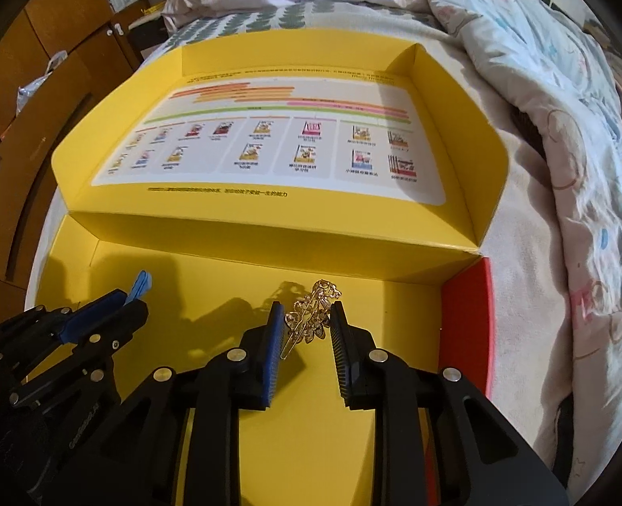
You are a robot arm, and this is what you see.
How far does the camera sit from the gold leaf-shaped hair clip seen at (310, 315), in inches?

5.0 in or so.

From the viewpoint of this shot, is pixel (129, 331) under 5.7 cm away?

No.

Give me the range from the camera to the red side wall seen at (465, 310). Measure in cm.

The camera is 12.1 cm from the red side wall seen at (465, 310).

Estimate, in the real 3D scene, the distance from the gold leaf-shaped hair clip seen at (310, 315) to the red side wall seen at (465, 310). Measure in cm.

9.1 cm

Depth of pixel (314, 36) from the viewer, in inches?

Around 8.3 in.

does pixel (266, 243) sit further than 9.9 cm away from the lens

Yes.

